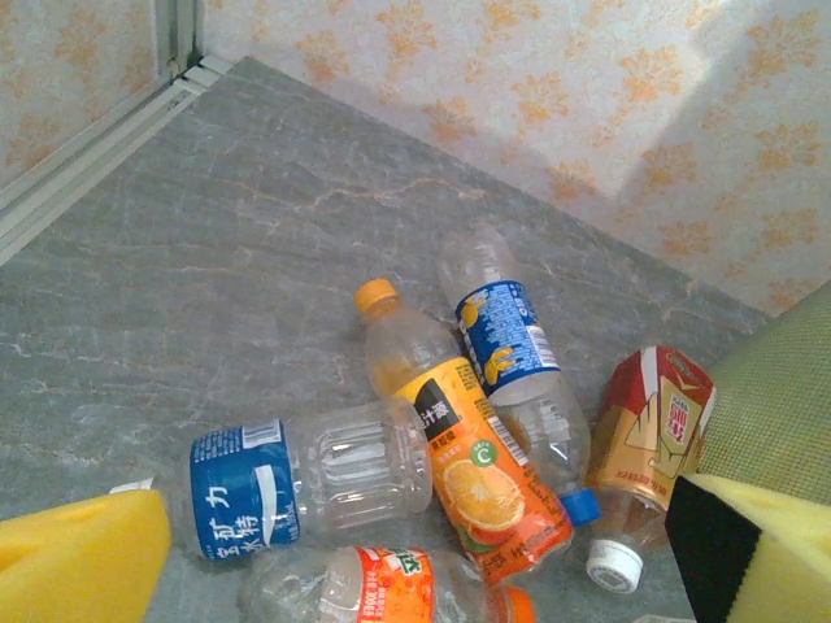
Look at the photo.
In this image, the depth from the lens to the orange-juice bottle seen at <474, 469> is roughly two hundred ninety-five millimetres.
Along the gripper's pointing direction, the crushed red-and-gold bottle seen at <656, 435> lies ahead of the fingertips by two hundred six millimetres.
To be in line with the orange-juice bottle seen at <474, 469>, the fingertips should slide thirty-four millimetres right.
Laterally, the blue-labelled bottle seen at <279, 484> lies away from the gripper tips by sixty-six millimetres left.
